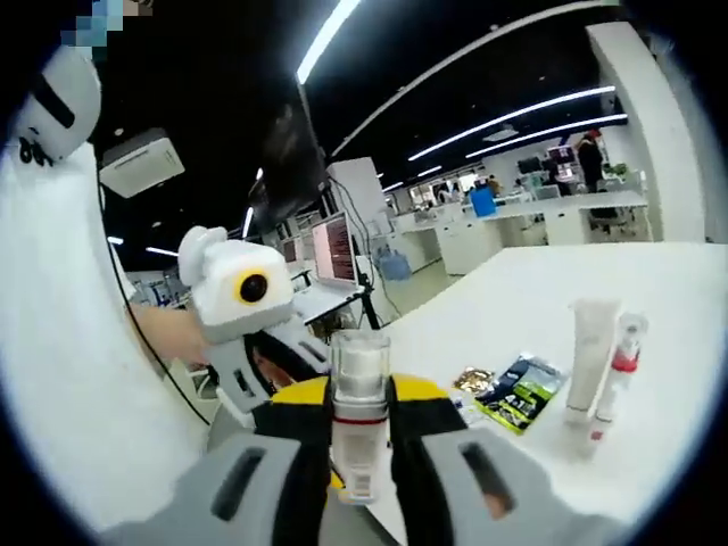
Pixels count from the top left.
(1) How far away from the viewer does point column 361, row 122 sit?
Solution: approx. 3.35 m
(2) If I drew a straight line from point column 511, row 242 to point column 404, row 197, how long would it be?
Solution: approx. 3.00 m
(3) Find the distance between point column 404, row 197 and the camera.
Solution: approx. 5.24 m
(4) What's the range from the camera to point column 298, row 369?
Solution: approx. 0.16 m
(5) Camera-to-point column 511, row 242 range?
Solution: approx. 2.76 m
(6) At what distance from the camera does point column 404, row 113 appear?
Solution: approx. 3.32 m
